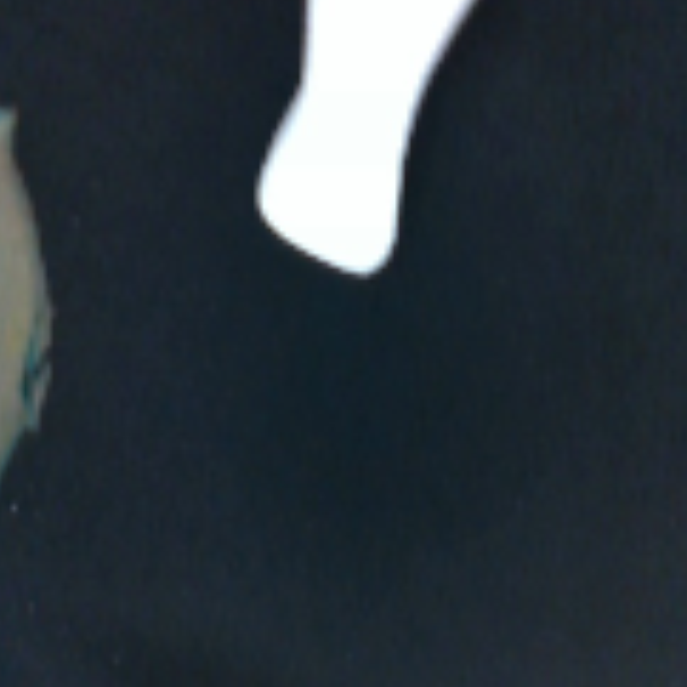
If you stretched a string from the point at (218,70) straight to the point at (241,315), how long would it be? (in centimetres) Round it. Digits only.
3
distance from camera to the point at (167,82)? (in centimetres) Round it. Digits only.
11
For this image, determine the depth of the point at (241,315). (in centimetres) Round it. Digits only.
13
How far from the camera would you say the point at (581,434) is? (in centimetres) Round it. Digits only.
14
